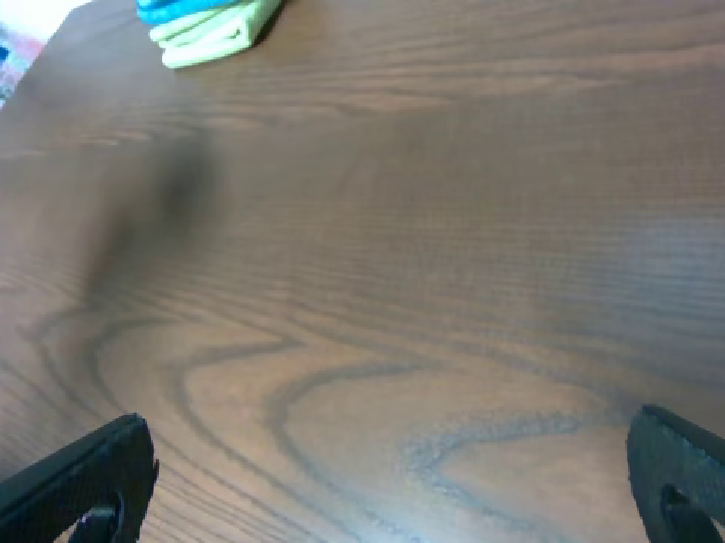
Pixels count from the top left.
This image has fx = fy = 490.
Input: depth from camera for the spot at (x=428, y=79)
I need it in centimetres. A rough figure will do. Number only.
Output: 35
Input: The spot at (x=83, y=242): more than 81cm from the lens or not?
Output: no
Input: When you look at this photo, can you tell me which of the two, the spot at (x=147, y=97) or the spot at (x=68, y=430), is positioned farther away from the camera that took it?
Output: spot at (x=147, y=97)
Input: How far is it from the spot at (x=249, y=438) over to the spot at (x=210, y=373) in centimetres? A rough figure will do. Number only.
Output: 6
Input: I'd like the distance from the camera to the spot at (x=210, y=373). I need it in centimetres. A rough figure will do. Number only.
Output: 32
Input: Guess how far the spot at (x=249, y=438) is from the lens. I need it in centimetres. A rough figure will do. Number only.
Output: 29
